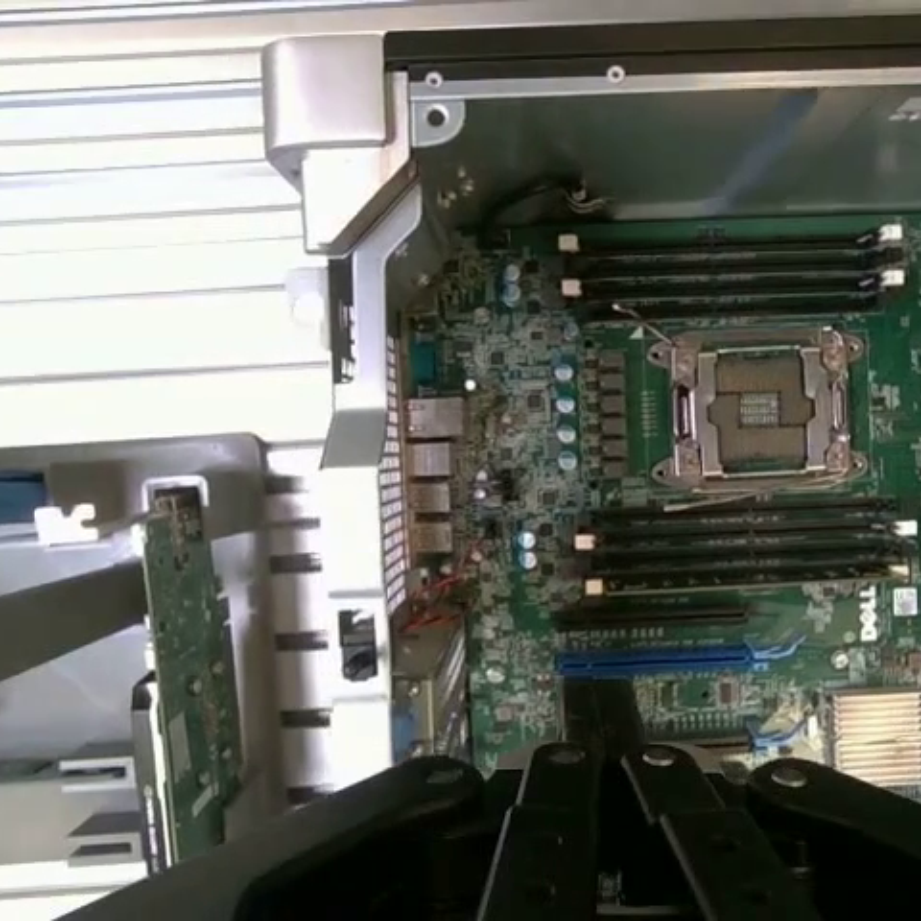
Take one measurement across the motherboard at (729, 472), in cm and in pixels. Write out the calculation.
True size ≈ 25.5 cm
Opposite edges: (727, 221), (732, 762)
Size in pixels = sqrt((732 - 727)^2 + (762 - 221)^2) = 541 px
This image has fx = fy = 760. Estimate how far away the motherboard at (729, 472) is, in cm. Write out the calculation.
Distance = focal length * true size / size in pixels = 760 * 25.5 / 541 = 35.8 cm
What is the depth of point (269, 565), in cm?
37.9
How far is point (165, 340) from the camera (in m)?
0.377
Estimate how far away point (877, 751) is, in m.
0.357
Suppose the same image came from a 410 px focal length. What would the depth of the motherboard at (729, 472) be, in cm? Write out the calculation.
Distance = focal length * true size / size in pixels = 410 * 25.5 / 541 = 19.3 cm
